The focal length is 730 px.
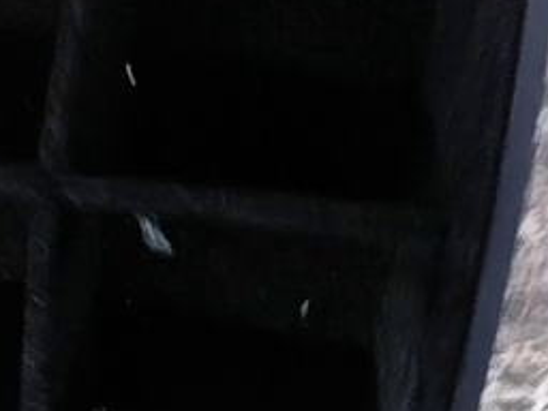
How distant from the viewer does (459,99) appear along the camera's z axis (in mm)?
156

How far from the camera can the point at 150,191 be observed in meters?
0.146

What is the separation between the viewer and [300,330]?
0.199 metres

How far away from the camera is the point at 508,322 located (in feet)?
0.663

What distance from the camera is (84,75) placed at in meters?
0.148

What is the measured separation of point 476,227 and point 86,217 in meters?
0.091

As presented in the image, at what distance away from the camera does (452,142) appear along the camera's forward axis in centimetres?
15.5

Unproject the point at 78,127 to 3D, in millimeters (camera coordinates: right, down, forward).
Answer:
(-41, -16, 149)

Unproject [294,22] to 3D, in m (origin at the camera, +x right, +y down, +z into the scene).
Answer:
(0.005, -0.049, 0.193)

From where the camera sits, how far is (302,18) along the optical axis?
7.58 inches

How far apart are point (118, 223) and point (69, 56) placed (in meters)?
0.065

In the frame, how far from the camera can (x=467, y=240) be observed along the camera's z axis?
0.133 m

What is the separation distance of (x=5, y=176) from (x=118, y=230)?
5.6 cm

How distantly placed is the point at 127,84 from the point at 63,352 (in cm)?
6.8

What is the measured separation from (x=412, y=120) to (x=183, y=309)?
80 millimetres

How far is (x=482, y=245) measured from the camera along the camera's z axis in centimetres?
12.6

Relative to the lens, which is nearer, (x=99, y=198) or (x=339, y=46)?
(x=99, y=198)

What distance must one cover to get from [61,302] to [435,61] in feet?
0.363

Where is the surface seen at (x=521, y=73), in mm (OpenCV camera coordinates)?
(44, -23, 124)
